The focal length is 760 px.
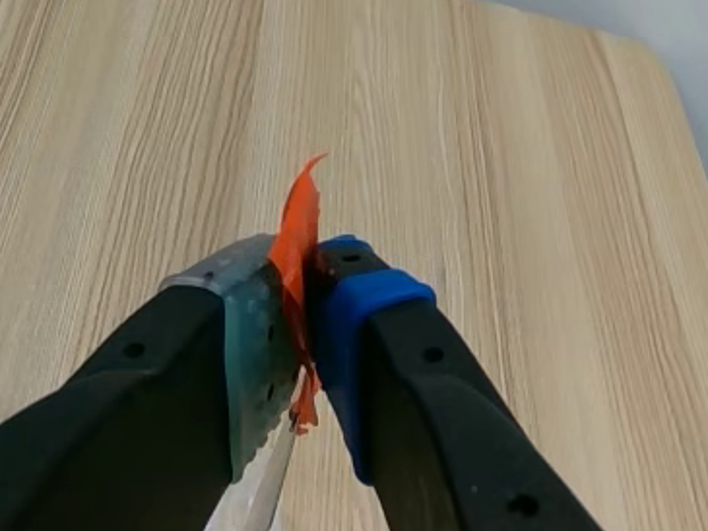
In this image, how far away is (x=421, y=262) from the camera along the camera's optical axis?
52.3cm

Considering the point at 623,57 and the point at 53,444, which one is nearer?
the point at 53,444

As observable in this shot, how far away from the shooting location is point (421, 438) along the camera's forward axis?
7.8 centimetres

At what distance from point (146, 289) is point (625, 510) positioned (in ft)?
1.052

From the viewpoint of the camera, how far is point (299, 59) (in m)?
0.595

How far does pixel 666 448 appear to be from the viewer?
19.50 inches

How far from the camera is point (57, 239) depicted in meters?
0.457

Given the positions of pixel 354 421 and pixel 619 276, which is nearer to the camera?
pixel 354 421

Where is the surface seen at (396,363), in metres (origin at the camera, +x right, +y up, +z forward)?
(0.005, -0.011, 0.089)

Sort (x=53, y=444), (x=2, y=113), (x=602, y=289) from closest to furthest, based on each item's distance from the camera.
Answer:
(x=53, y=444) → (x=2, y=113) → (x=602, y=289)

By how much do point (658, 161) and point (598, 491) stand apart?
32.0 centimetres

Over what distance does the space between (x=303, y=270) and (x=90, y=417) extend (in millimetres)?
53

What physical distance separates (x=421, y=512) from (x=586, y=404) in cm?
44.8

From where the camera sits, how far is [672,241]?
604 millimetres

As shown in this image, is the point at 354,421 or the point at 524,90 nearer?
the point at 354,421

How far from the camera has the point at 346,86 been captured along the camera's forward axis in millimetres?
595

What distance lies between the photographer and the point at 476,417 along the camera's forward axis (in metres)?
0.077

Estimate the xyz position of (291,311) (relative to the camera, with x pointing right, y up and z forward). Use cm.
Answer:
(-1.0, -0.7, 12.1)

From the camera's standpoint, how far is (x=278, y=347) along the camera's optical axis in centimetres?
12.0

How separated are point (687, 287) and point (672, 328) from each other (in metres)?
0.047

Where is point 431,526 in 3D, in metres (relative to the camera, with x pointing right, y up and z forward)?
(0.008, -0.026, 0.075)

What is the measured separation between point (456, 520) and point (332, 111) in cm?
52.9

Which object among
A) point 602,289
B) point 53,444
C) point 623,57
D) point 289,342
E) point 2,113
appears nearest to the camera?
point 53,444
